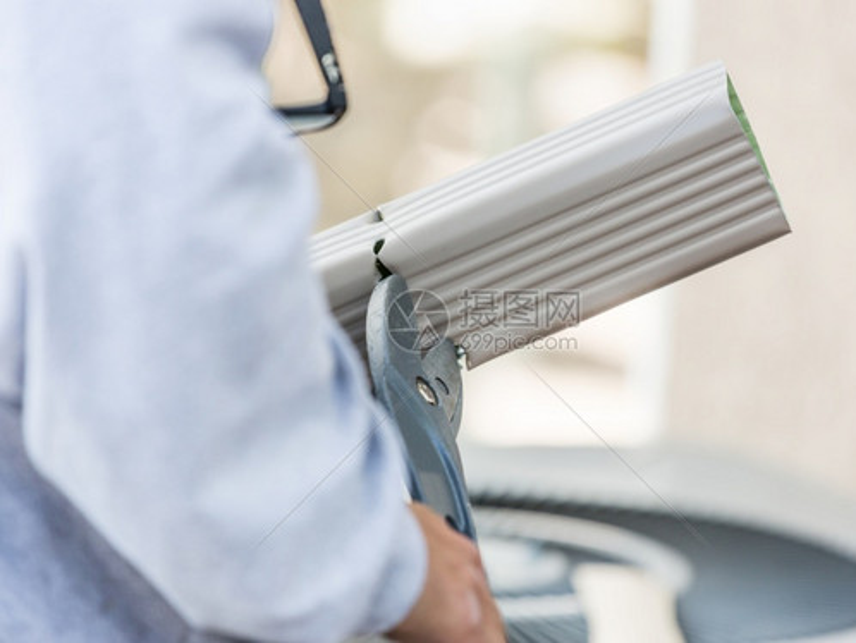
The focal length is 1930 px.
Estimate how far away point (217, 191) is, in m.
0.734
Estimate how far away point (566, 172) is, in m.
0.974
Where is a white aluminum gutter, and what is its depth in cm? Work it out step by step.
Location: (566, 219)
Endpoints: (329, 298), (758, 157)
Apparent span = √((758 - 329)² + (298 - 157)²) = 452 px
Actual span ≈ 23.0 cm
Depth = focal length × actual span / apparent span = 1930 × 23.0 / 452 = 98.2 cm
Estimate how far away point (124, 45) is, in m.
0.737
